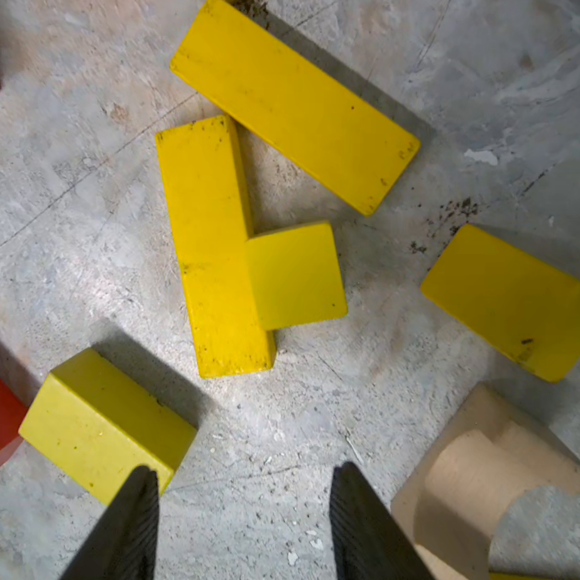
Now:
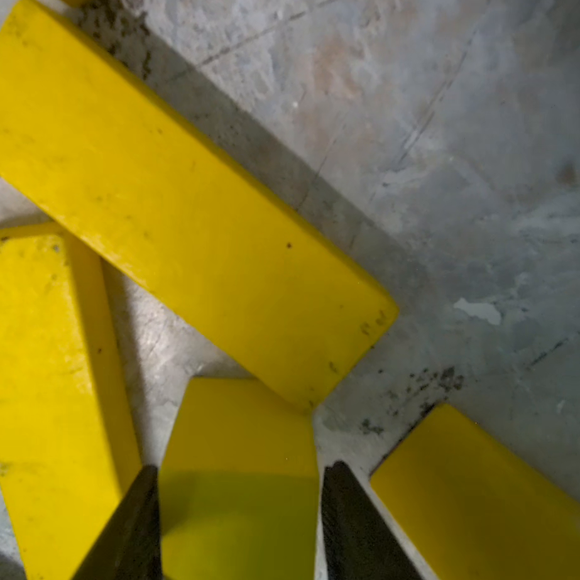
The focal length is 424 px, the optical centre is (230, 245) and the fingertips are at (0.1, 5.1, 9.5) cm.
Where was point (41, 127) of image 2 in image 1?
[217, 57]
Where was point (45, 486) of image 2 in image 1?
[211, 278]
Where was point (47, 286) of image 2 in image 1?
[216, 146]
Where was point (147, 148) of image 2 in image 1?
[272, 62]
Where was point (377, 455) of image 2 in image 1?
[423, 268]
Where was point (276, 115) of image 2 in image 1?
[341, 49]
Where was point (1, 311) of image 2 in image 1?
[190, 163]
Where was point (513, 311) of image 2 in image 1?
[505, 155]
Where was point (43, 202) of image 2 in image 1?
[215, 98]
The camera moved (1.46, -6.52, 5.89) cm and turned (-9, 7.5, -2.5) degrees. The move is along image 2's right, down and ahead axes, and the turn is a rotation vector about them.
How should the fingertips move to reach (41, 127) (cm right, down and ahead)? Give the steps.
Match in image 1: (217, 57)
Lens distortion: small, but non-square pixels can throw off triangulation
Depth by eye ≈ 7.8 cm
Right of the camera ≈ -3.5 cm
Down from the camera ≈ -2.0 cm
Offset = (right, down, depth) − fingertips = (-3.5, -2.0, 7.8) − (0.1, 5.1, 9.5) = (-3.6, -7.1, -1.7) cm
Between the fingers? no
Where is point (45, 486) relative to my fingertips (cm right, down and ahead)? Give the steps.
Match in image 1: (211, 278)
Lens distortion: small
Corrected for the turn = (211, 278) rotated by (9, -7.5, 2.5) degrees = (155, 209)
Parallax in y = 209 − 486 = -277 px
Pixels from centre = 209 − 245 = -36 px
Depth = (focal length × move down − pixels from centre × move ahead) / parallax = (424 × (-6.52) − (-36) × 5.89) / (-277) = (-2764.48 − (-212.04)) / (-277) = -2552.44 / (-277) = 9.2 cm
Right of the camera ≈ -4.0 cm
Down from the camera ≈ 4.9 cm
Offset = (right, down, depth) − fingertips = (-4.0, 4.9, 9.2) − (0.1, 5.1, 9.5) = (-4.1, -0.2, -0.3) cm
Between the fingers? maybe
